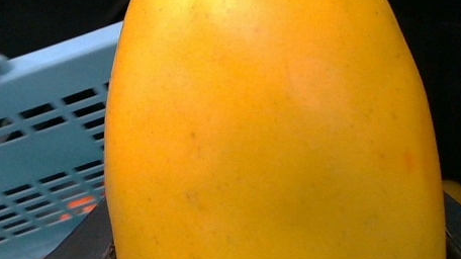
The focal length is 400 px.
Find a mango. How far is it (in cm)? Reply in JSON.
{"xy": [272, 131], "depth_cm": 6.0}
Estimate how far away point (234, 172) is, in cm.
5.9
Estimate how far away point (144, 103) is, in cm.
6.4
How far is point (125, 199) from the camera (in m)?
0.06
